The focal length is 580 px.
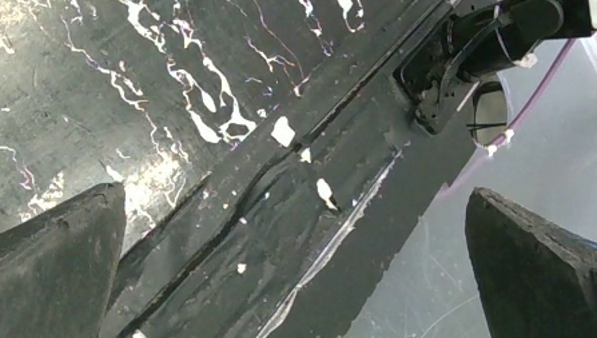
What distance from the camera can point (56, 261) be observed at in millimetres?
110

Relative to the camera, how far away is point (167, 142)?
35.6 cm

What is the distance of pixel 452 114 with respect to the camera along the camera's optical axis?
53.3cm

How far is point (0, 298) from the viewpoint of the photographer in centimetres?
9.0

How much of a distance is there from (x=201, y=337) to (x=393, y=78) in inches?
10.65

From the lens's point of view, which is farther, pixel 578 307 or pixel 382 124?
pixel 382 124

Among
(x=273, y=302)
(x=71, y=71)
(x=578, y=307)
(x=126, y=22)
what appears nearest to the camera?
(x=578, y=307)

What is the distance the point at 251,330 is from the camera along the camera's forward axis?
37.9 cm

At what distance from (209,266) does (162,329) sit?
0.154 feet

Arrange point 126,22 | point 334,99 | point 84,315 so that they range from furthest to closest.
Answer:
point 334,99
point 126,22
point 84,315

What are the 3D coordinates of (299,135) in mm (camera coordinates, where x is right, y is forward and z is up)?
(1, 428, 25)

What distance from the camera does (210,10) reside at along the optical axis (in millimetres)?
387

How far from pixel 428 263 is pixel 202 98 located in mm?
244

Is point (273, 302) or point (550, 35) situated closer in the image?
point (273, 302)

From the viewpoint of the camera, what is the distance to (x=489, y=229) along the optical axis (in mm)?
133

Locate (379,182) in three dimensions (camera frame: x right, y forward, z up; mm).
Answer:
(66, 470, -10)

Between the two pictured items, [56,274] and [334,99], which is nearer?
[56,274]

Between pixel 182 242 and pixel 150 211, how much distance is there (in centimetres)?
3.0

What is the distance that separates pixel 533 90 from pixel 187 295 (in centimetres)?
47.4

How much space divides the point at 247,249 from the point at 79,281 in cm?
26.7

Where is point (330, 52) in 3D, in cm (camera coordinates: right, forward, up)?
(2.6, 45.6, 9.3)

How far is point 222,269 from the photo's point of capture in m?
0.37

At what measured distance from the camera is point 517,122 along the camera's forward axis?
612 millimetres
